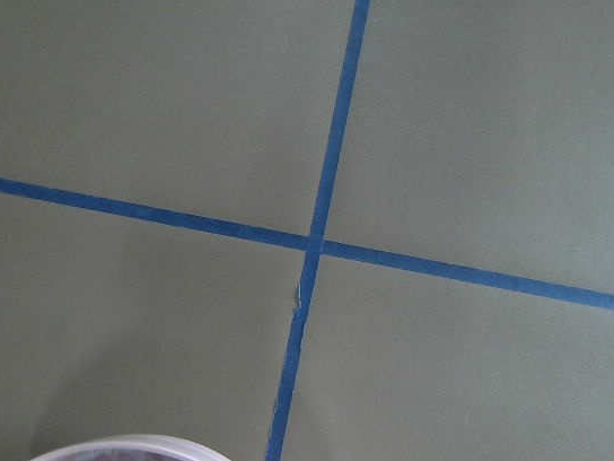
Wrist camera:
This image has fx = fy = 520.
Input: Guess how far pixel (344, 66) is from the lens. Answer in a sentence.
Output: I'd estimate 369 millimetres.
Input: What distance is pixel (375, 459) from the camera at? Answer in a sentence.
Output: The camera is 348 millimetres from pixel (375, 459).
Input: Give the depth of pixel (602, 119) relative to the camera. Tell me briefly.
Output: Roughly 362 millimetres from the viewpoint.
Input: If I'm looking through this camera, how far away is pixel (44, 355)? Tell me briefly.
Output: Roughly 358 millimetres.
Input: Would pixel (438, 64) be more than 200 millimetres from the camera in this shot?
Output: yes
